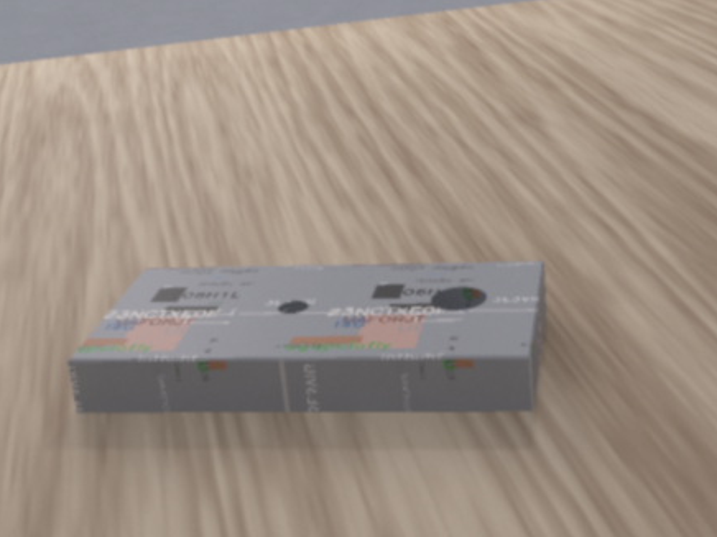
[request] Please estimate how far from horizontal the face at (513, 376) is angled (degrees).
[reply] 90 deg.
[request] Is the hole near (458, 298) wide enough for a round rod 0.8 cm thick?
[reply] Yes.
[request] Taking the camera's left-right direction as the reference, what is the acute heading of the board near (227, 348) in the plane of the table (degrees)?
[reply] 11 deg.
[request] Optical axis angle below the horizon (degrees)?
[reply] 23 deg.
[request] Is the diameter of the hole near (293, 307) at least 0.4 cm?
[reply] Yes.
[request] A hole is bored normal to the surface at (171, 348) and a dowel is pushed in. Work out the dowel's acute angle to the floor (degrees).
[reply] 90 deg.
